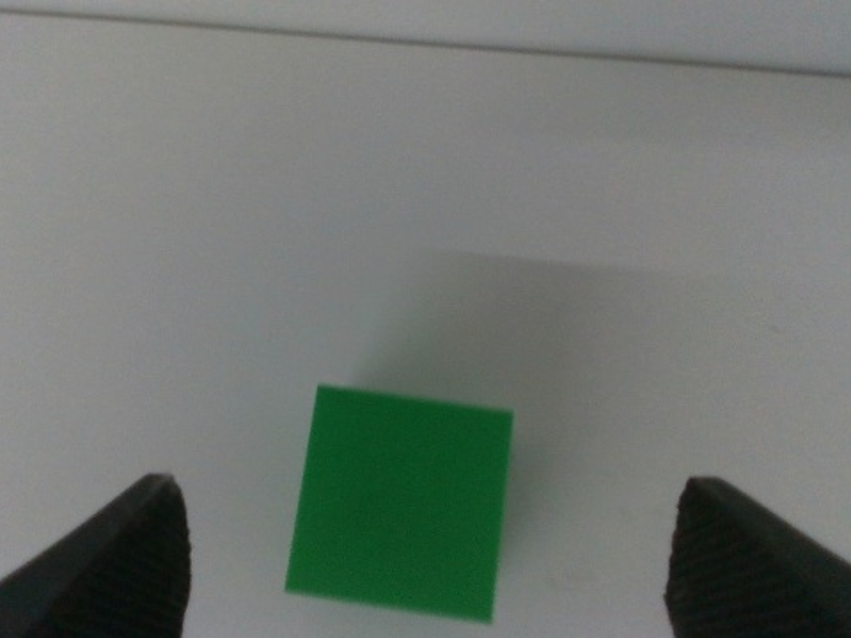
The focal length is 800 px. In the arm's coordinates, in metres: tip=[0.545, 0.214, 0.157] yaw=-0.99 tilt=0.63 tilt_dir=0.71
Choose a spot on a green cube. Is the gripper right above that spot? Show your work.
Green cube: at (398, 502)
Spot straight below the gripper: (444, 534)
Error right in the image ≈ -0.012 m
Error up in the image ≈ 0.008 m
Image right, in the arm's axes = (cos(yaw), sin(yaw)) = (cos(-0.99), sin(-0.99)) = (0.549, -0.836)
Image up, in the arm's axes = (-sin(yaw), cos(yaw)) = (0.836, 0.549)
Move = error right · image right + error up · image up = -0.012 · (0.549, -0.836) + 0.008 · (0.836, 0.549) = (0.000, 0.014) m
Target = tip + move = (0.545, 0.214) + (0.000, 0.014) = (0.545, 0.228) m
Distance to move = √(0.000² + 0.014²) = 0.014 m
Lined up (within 0.02 m)? 0.014 < 0.02, so yes
